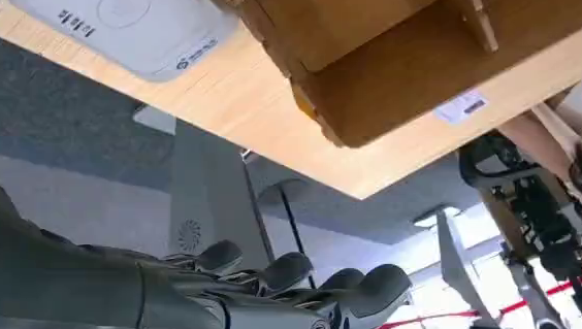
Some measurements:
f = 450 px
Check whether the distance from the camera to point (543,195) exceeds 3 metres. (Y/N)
N
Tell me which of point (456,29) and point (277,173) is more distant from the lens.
Point (277,173)
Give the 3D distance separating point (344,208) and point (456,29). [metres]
About 2.67 metres
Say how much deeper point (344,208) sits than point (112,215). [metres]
About 0.90 metres
